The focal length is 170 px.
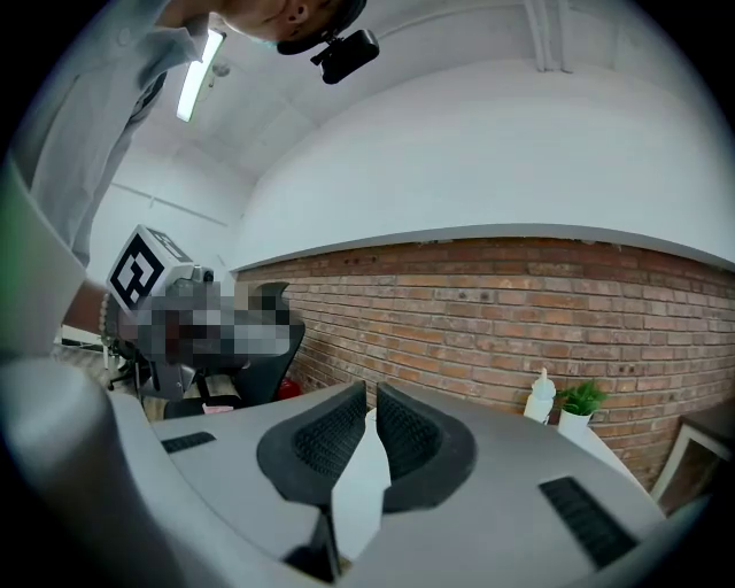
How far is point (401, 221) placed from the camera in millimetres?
746

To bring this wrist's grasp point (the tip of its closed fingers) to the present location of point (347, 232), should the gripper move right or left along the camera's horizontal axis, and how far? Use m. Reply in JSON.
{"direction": "left", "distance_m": 0.106}

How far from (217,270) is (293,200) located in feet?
6.99

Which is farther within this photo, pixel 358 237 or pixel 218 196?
pixel 218 196

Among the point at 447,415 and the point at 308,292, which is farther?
the point at 308,292

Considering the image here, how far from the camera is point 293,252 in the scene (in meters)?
1.23

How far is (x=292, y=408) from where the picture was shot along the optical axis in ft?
0.22

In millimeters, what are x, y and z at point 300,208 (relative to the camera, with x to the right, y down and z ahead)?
(-576, -728, 1335)

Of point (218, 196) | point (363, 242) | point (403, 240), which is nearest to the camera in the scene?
point (403, 240)

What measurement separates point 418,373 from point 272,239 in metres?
1.69

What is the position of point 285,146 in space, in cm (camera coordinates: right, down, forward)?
(-131.1, -234.7, 210.0)

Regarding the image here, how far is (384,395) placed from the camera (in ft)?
0.30

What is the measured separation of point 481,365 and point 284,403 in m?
0.74

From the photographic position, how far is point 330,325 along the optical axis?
107.1cm

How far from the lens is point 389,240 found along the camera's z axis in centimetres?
83.4

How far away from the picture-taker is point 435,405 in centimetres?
7.1

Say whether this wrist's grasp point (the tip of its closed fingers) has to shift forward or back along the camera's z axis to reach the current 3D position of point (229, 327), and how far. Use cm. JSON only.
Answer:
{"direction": "forward", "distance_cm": 1.9}

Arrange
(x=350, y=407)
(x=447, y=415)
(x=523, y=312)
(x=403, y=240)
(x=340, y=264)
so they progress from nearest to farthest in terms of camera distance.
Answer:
(x=447, y=415), (x=350, y=407), (x=523, y=312), (x=403, y=240), (x=340, y=264)

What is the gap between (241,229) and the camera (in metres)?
2.53

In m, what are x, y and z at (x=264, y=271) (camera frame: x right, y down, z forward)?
(-1.218, -0.258, 1.858)

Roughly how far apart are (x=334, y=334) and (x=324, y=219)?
0.75 meters

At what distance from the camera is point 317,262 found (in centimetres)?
128.3

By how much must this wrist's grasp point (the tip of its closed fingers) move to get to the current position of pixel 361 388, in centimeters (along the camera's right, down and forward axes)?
(0.3, 0.5, -1.0)

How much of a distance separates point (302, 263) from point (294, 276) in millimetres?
138

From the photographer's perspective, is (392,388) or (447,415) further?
(392,388)

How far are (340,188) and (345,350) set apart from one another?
3.440ft

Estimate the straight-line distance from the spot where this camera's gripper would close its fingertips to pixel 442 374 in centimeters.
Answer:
69.8
